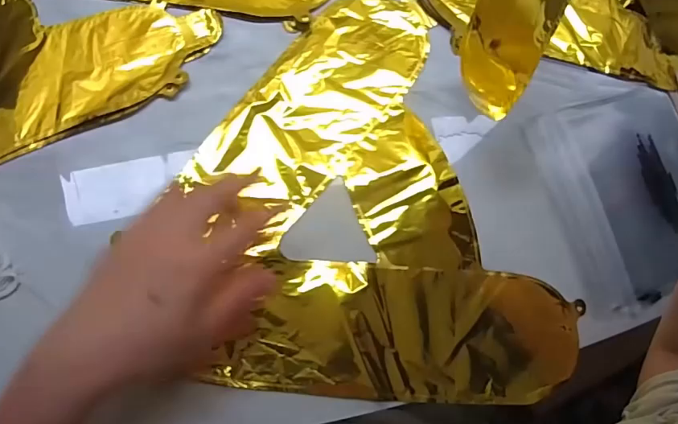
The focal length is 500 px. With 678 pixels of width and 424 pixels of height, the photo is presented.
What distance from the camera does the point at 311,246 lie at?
0.38 metres

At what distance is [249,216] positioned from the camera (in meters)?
0.32

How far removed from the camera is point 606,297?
1.340 ft

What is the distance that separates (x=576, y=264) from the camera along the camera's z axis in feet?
1.36

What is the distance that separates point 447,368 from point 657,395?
0.17 m

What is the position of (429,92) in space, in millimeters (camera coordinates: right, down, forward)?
(81, -108, 435)

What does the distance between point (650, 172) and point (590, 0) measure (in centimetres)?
21.8

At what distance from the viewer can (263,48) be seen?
42.2cm

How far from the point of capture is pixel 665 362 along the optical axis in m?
0.31

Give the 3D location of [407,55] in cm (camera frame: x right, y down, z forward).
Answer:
(6.4, -14.6, 44.3)

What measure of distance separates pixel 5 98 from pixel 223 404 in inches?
13.19

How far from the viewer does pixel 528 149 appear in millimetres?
437

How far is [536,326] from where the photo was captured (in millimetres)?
391

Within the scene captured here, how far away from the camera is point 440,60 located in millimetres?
447

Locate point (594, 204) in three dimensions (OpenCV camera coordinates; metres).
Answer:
(0.247, -0.009, 0.433)
